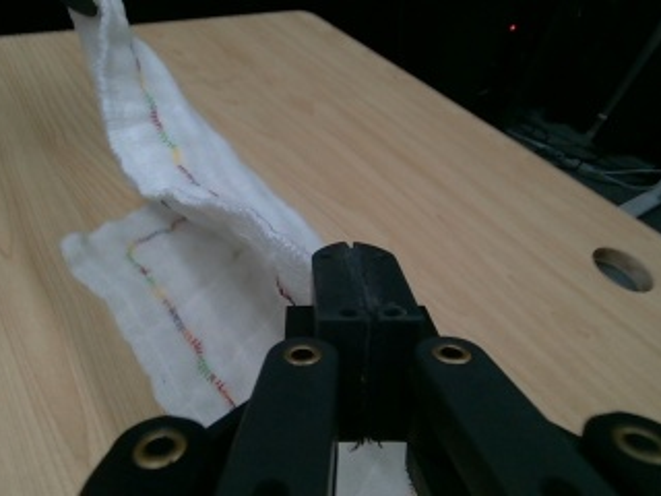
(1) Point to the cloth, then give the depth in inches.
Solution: (186, 257), 12 inches
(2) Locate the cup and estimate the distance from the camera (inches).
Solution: not in view
